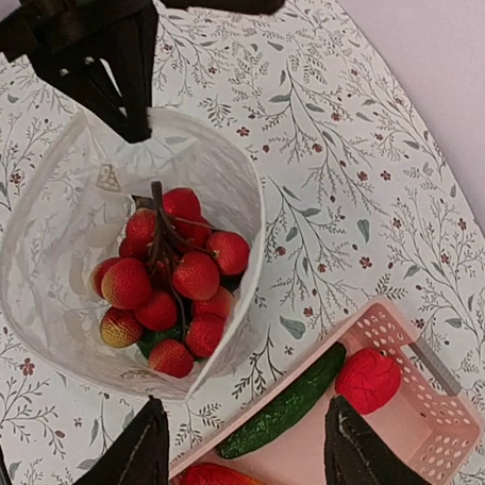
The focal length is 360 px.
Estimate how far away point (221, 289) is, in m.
0.30
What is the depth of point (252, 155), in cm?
46.8
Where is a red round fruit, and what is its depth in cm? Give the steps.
Location: (231, 250)
Edge pixels: (216, 259), (246, 242)
Apparent span = √((246 - 216)² + (259 - 242)²) = 34 px
True span ≈ 2.7 cm
Depth = focal length · true span / apparent span = 360 · 2.7 / 34 = 28.6 cm
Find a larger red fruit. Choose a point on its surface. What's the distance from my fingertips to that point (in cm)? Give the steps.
Where the fingertips would meet: at (245, 412), depth ≈ 9.3 cm
Larger red fruit: at (127, 287), depth ≈ 25.5 cm
Ahead = object depth - fingertip depth = 25.5 - 9.3 = 16.2 cm
Right of the fingertips ≈ -8.5 cm
Down from the fingertips ≈ -0.8 cm
Straight-line distance = √(ahead² + right² + down²) = √(16.2² + (-8.5)² + (-0.8)²) = 18.3 cm
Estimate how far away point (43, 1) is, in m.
0.11
